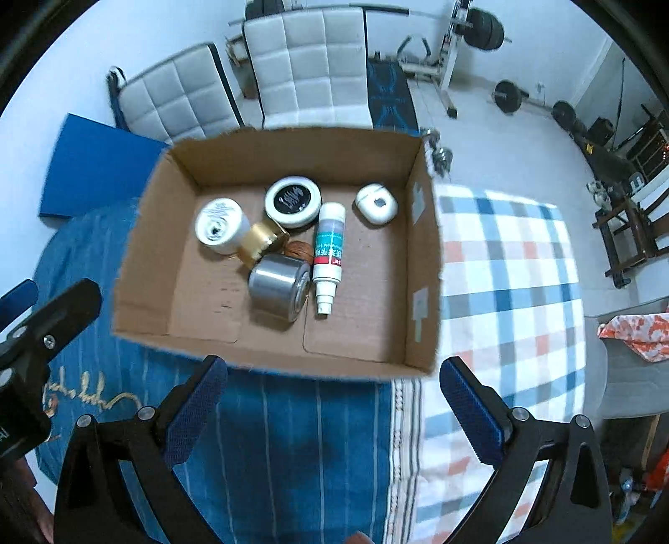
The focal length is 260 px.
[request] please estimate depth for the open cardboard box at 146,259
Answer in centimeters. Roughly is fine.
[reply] About 27 centimeters
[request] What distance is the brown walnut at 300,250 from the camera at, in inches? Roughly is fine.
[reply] About 12 inches
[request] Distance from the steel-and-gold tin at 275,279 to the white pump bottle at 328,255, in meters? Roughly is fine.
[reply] About 0.07 meters
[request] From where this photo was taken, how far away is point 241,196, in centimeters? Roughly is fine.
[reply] About 36 centimeters
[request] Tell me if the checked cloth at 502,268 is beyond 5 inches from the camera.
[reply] Yes
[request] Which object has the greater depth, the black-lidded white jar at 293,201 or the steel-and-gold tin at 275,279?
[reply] The black-lidded white jar
